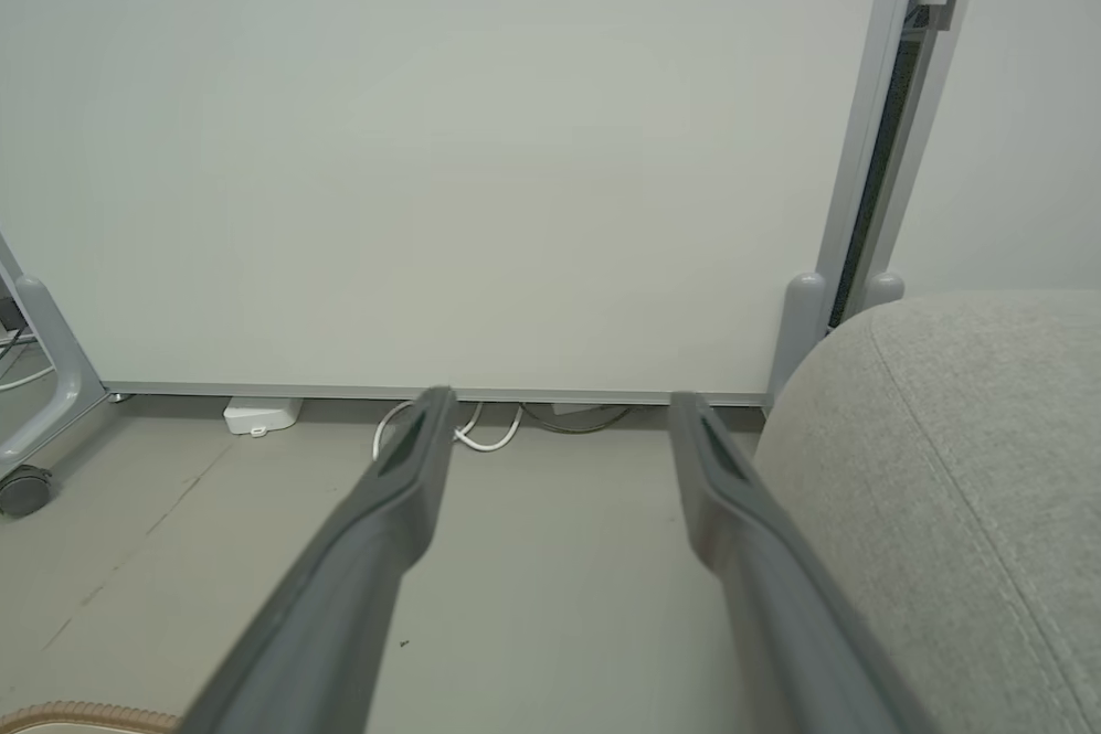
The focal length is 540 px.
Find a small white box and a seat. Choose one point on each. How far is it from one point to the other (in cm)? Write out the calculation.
Small white box: pixel (262, 414), depth ≈ 77.7 cm
Seat: pixel (1025, 448), depth ≈ 20.3 cm
Difference across the image ≈ 61.7 cm
Depth difference = 77.7 - 20.3 = 57.4 cm
Total distance = √(difference across the image² + depth difference²) = √(61.7² + 57.4²) = 84.3 cm
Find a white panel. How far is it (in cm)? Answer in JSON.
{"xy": [417, 183], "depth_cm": 56.6}
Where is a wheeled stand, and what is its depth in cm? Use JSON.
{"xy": [21, 490], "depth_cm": 65.4}
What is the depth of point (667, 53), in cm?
47.9
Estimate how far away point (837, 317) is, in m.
0.63
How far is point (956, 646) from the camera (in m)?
0.17
